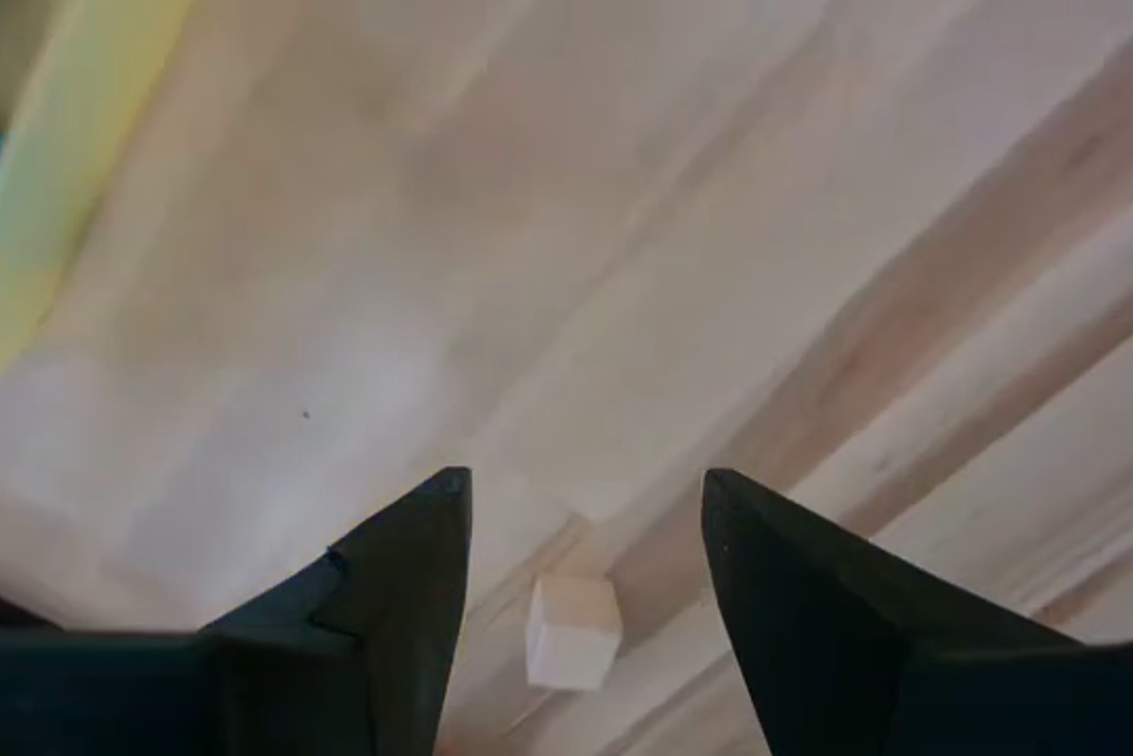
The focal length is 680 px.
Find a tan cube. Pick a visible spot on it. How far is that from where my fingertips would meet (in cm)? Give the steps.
Where the fingertips would meet: pixel (600, 503), depth ≈ 11.0 cm
Tan cube: pixel (571, 631), depth ≈ 24.2 cm
Forward = object depth - fingertip depth = 24.2 - 11.0 = 13.2 cm
Right of the fingertips ≈ 0.2 cm
Down from the fingertips ≈ 6.9 cm
Distance = √(forward² + right² + down²) = √(13.2² + 0.2² + 6.9²) = 14.9 cm
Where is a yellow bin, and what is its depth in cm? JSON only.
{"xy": [9, 253], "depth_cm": 15.6}
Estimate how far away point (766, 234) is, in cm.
21.0
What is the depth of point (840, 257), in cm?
21.4
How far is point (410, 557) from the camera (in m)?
0.073
